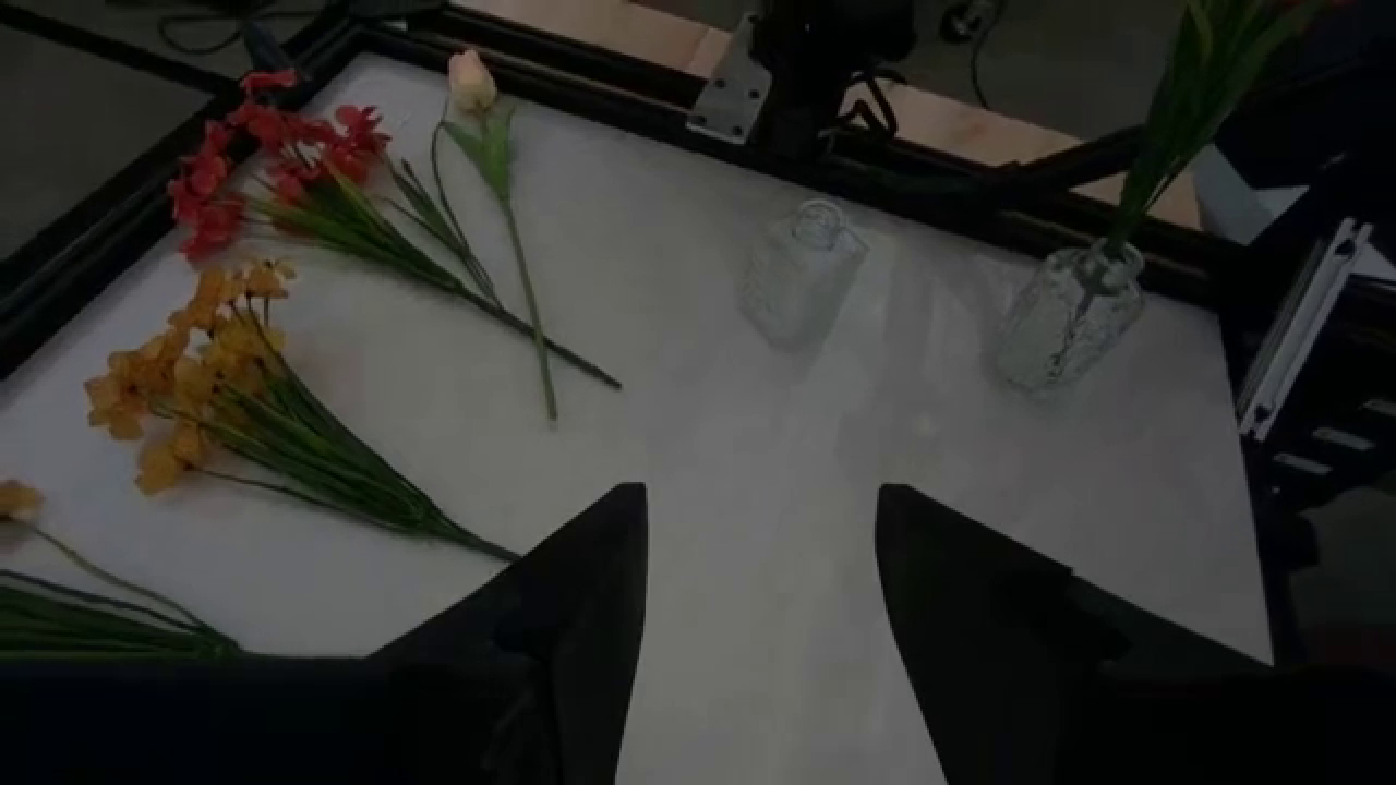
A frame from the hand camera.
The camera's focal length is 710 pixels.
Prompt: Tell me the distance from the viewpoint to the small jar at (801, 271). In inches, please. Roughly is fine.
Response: 17 in

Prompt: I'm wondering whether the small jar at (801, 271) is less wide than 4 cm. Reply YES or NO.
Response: NO

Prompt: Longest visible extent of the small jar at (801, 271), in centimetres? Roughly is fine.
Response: 10 cm

